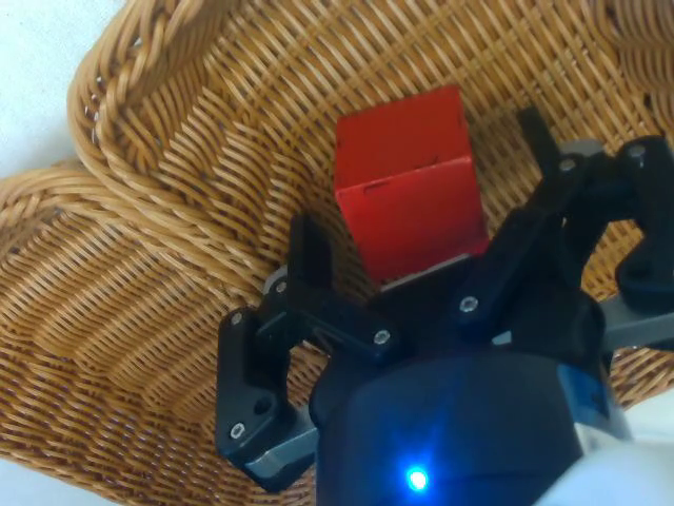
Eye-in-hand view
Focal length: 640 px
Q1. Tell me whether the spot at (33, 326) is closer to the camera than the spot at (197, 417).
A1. Yes.

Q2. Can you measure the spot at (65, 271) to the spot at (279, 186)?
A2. I'd say 0.13 metres.

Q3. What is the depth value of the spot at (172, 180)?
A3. 0.23 metres, roughly.

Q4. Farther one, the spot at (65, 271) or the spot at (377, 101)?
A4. The spot at (65, 271) is more distant.

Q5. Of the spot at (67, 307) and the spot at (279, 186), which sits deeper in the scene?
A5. Probably the spot at (67, 307).

